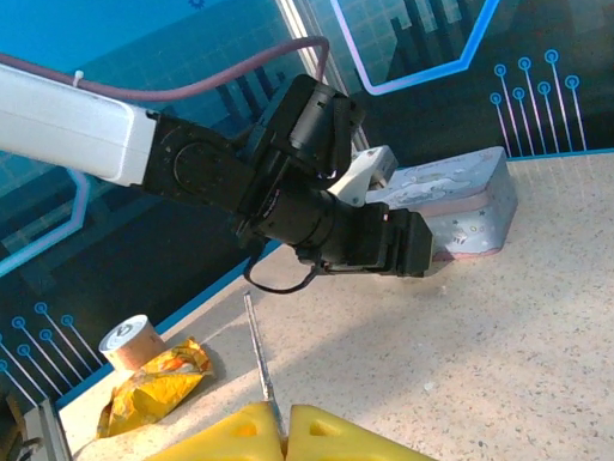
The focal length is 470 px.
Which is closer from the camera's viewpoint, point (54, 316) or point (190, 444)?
point (190, 444)

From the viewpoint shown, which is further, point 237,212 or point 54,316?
point 54,316

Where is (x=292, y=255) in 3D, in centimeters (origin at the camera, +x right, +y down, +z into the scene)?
(-2.5, 4.2, 77.3)

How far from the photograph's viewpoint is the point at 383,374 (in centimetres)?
42.4

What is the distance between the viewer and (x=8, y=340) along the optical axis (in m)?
0.663

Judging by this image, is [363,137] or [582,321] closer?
[582,321]

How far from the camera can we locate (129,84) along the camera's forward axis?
2.476 feet

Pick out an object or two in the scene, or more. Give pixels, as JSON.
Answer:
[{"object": "thin grey key", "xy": [257, 349]}]

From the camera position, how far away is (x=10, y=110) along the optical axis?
0.286m

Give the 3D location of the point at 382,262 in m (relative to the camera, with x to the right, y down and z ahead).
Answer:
(0.065, 0.029, 0.413)

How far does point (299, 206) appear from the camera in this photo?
0.372 m

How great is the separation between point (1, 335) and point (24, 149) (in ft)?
1.627

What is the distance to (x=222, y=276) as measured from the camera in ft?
2.826

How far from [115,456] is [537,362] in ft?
1.408

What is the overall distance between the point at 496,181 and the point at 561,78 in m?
0.234

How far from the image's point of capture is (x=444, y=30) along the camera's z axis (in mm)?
739

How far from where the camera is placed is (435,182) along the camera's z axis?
0.572 meters

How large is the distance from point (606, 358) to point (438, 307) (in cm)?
16.2
